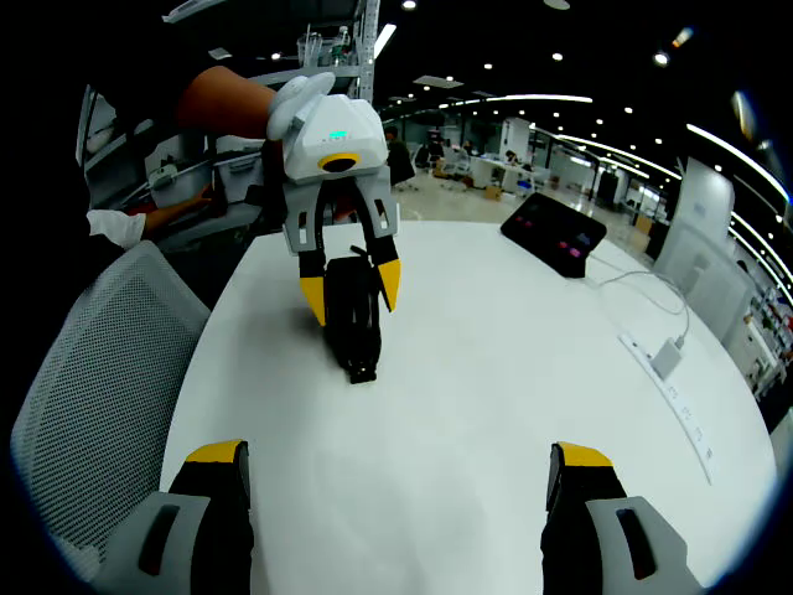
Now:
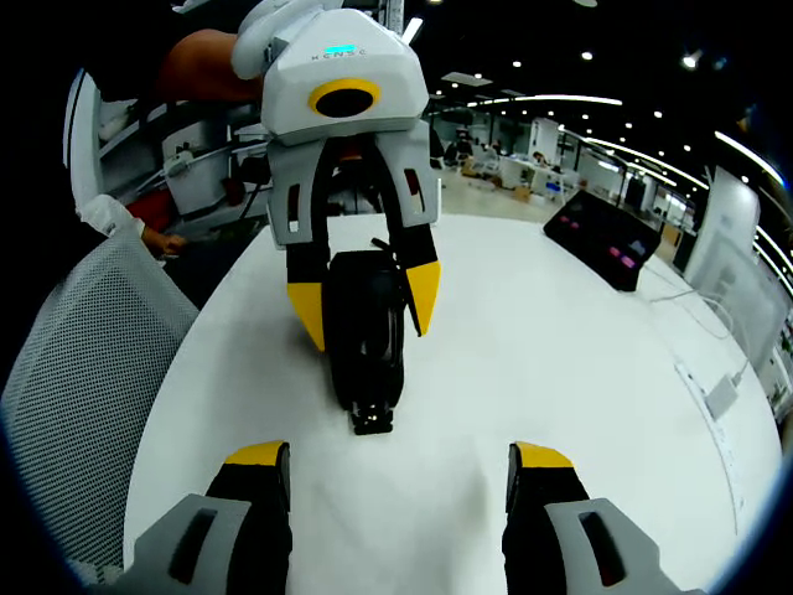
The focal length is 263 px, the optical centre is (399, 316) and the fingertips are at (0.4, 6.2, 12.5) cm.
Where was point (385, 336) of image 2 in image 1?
[367, 311]
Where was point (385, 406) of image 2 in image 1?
[370, 361]
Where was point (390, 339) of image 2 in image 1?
[371, 313]
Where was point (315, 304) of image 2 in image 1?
[319, 292]
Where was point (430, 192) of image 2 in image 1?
[391, 213]
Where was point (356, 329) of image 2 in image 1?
[348, 304]
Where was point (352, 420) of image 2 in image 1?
[348, 372]
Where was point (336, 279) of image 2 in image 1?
[331, 275]
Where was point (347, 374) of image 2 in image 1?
[341, 341]
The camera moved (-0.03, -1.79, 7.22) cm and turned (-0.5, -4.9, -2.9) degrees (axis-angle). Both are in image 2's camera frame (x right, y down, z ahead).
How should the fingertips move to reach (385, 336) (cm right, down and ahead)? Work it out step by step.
In image 1: (367, 311)
Lens distortion: small
With the camera's turn undone = (367, 311) rotated by (0.5, 4.9, 2.9) degrees = (390, 308)
Parallax in y = 308 - 336 = -28 px
Pixels from centre = 308 - 316 = -8 px
Depth = (focal length × move down - pixels from centre × move ahead) / parallax = (263 × (-1.79) - (-8) × 7.22) / (-28) = (-470.77 - (-57.76)) / (-28) = -413.01 / (-28) = 14.8 cm
Right of the camera = (x - centre x) × depth / focal length = (385 - 399) × 14.8 / 263 = -0.8 cm
Down from the camera = (y - centre y) × depth / focal length = (336 - 316) × 14.8 / 263 = 1.1 cm
From the fingertips = (right, down, depth) - fingertips = (-0.8, 1.1, 14.8) - (0.4, 6.2, 12.5) = (-1.2, -5.1, 2.3) cm
Between the fingers? no
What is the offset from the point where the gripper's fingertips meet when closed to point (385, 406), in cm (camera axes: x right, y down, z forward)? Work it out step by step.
In image 1: (370, 361)
Lens distortion: small
With the camera's turn undone = (370, 361) rotated by (0.5, 4.9, 2.9) degrees = (390, 357)
Parallax in y = 357 - 406 = -49 px
Pixels from centre = 357 - 316 = 41 px
Depth = (focal length × move down - pixels from centre × move ahead) / parallax = (263 × (-1.79) - 41 × 7.22) / (-49) = (-470.77 - 296.02) / (-49) = -766.79 / (-49) = 15.6 cm
Right of the camera ≈ -0.8 cm
Down from the camera ≈ 5.6 cm
From the fingertips = (right, down, depth) - fingertips = (-0.8, 5.6, 15.6) - (0.4, 6.2, 12.5) = (-1.2, -0.6, 3.1) cm
Between the fingers? no
